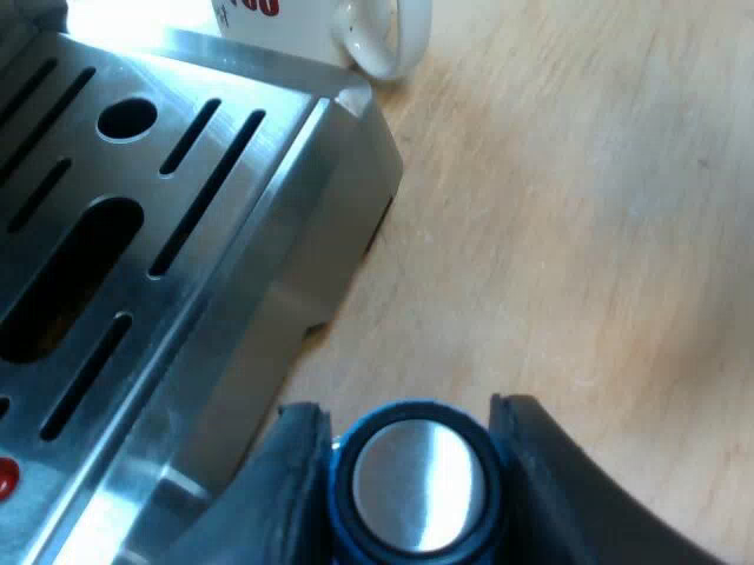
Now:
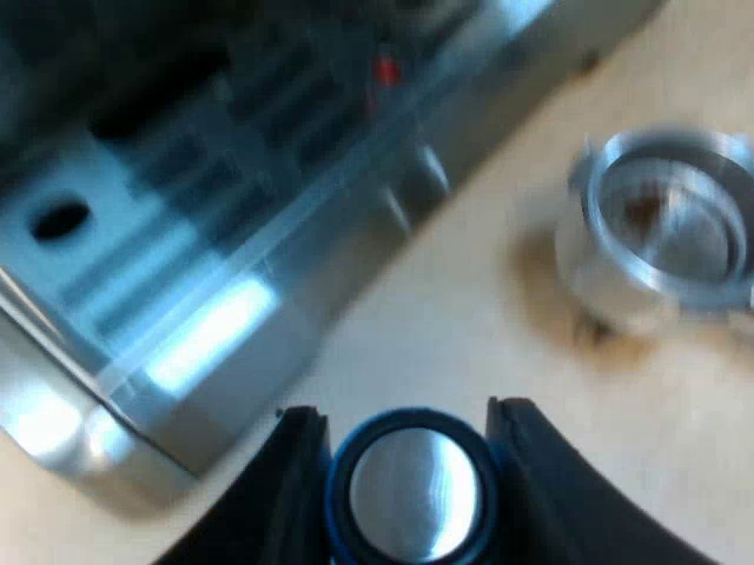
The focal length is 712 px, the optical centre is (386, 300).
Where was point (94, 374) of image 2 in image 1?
out of view
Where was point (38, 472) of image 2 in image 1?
out of view
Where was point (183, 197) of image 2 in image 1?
out of view
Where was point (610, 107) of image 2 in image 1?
[368, 372]
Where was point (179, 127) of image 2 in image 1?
out of view
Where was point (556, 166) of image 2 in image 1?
hidden
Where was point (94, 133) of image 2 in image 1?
out of view
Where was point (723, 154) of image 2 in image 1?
hidden
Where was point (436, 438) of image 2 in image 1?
moved
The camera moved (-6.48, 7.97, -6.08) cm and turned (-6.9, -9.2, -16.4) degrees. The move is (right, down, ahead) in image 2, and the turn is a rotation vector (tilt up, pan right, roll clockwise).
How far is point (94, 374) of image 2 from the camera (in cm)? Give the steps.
Match in image 1: out of view, so can't triangulate
Estimated depth ≈ 19.4 cm
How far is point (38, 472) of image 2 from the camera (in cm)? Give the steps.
Match in image 1: out of view, so can't triangulate
Estimated depth ≈ 24.0 cm
